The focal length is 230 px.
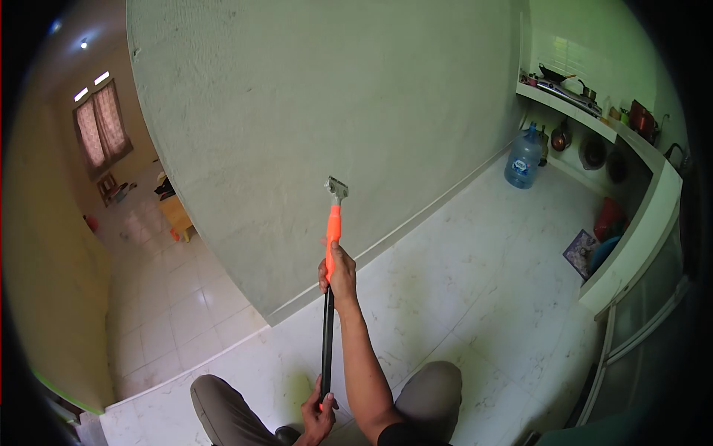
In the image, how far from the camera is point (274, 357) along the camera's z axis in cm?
73.9

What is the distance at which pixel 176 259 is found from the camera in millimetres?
1384

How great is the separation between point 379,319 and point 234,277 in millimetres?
584

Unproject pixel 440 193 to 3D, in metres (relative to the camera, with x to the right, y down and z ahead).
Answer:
(0.509, -0.163, 1.187)

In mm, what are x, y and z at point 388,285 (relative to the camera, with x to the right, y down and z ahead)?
(174, 275, 977)

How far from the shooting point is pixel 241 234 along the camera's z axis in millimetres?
543

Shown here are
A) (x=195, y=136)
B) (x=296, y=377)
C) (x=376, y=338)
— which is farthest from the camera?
(x=376, y=338)

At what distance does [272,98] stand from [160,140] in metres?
0.247

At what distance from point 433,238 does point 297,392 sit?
3.139ft

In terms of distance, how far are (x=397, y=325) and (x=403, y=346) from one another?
0.094 m

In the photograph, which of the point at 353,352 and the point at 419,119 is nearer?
the point at 353,352

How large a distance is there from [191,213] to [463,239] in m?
1.197

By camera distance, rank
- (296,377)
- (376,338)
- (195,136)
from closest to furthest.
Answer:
(195,136), (296,377), (376,338)

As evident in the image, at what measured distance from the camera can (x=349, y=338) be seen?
1.347 feet

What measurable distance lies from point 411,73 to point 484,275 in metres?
0.930

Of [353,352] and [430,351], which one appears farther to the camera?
[430,351]

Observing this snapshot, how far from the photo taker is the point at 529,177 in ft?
4.452

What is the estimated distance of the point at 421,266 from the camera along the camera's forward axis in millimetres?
1030

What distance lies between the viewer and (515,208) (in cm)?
125.7

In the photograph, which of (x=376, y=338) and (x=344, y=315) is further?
(x=376, y=338)

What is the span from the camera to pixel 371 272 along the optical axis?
1.044 meters

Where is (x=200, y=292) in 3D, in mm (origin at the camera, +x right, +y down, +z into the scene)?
(-903, 419, 1134)

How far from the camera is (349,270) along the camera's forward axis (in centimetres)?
45.1
